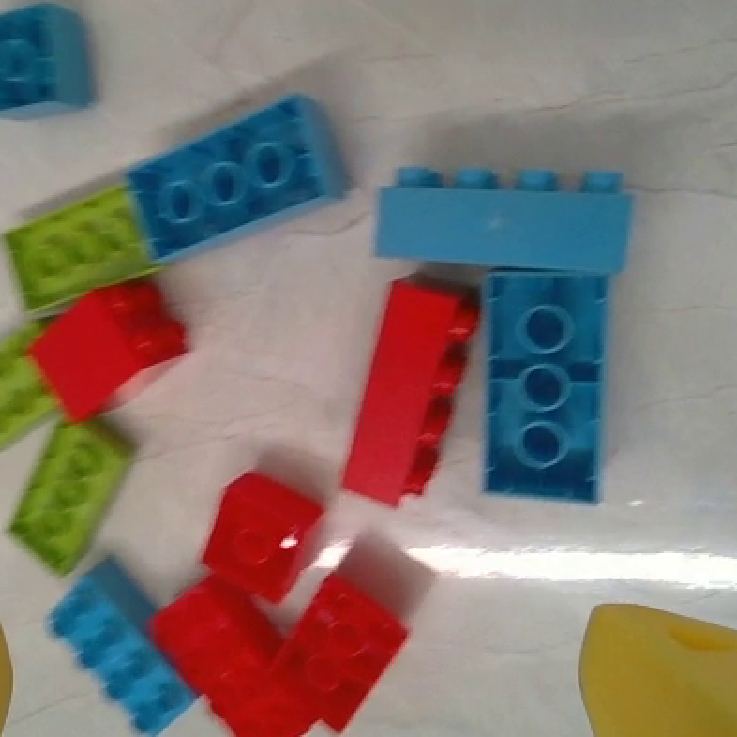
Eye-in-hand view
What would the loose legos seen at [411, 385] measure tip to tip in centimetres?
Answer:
6.5 centimetres
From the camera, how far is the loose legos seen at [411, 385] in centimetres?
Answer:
20.4 centimetres
